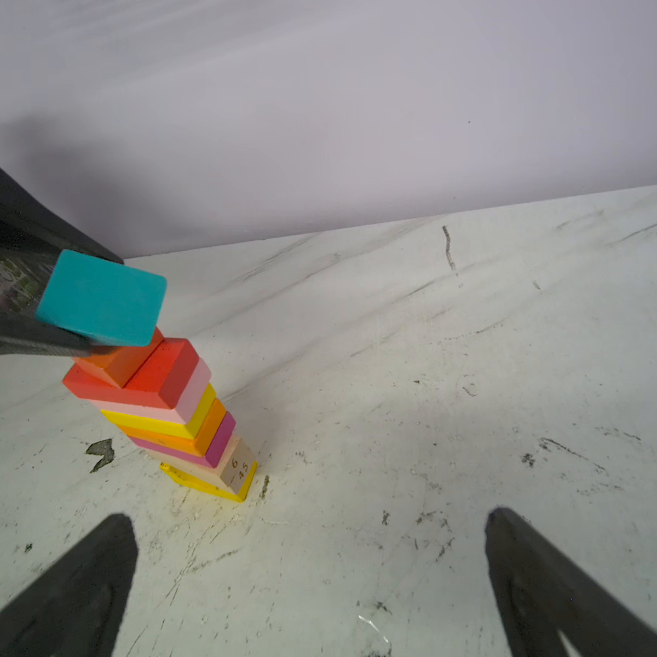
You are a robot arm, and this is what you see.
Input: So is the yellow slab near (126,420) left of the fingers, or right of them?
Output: Left, I think.
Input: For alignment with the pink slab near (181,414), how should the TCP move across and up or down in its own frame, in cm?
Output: To line the gripper up with the pink slab near (181,414) in its own frame, it should move 5.7 centimeters to the left and 3.1 centimeters down.
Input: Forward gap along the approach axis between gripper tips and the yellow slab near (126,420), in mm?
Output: Around 95 millimeters forward.
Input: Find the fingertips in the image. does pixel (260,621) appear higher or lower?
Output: In the image, pixel (260,621) appears lower than the fingertips.
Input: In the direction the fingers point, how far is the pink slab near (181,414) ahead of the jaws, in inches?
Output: Estimated 3.1 inches.
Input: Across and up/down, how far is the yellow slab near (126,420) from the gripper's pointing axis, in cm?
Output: Move the gripper 9.4 centimeters to the left and 4.9 centimeters down.
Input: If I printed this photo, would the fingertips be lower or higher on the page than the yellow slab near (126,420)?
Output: The fingertips are lower in the photo.
